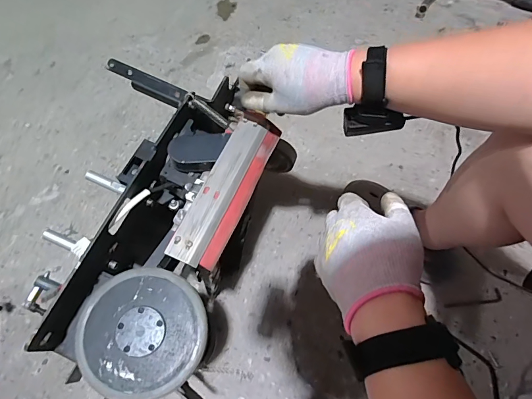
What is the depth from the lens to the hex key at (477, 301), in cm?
82.1
